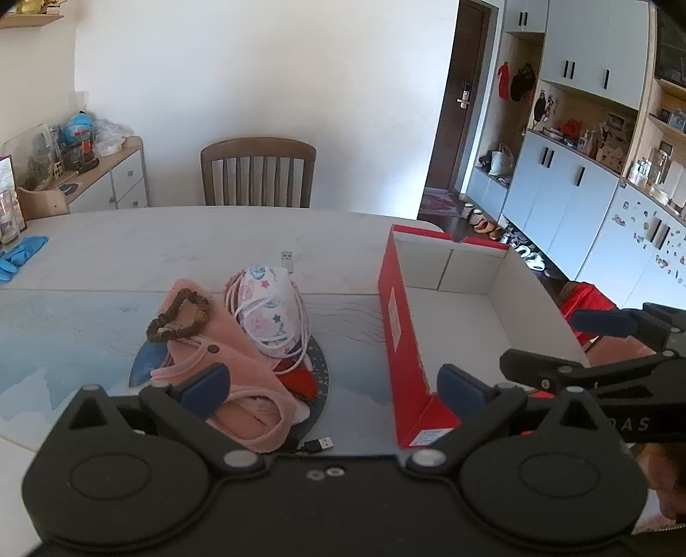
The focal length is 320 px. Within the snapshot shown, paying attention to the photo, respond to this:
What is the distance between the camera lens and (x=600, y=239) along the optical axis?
4.596 ft

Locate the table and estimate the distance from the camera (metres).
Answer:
(128,240), 0.525 metres

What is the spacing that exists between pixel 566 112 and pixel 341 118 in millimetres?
2029

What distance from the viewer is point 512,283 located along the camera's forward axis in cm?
41.5

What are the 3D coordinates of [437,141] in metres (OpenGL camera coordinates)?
(0.958, 1.447, -2.724)

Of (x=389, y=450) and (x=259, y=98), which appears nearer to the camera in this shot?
(x=389, y=450)

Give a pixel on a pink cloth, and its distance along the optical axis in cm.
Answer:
(239,386), 25.0 cm

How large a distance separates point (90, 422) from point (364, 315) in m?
0.389

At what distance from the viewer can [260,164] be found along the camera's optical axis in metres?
1.148

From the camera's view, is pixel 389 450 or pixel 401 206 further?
pixel 401 206

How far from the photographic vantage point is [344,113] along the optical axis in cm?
112.8

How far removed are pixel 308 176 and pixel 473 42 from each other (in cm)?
248.8

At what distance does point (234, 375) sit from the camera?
25.8 cm

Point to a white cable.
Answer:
(299, 343)

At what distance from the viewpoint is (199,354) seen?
0.260m

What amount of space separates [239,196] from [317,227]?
0.725 metres

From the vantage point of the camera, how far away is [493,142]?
2.548 m

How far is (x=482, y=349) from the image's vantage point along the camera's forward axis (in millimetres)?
403

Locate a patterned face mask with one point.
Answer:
[267,300]

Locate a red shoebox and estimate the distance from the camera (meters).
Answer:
[403,326], 0.306 meters

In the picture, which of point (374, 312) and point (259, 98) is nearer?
point (374, 312)

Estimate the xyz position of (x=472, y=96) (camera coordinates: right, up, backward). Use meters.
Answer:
(1.275, 1.852, -2.423)

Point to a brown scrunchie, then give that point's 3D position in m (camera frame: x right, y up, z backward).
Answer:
(179, 317), at (-0.172, -0.028, -0.317)
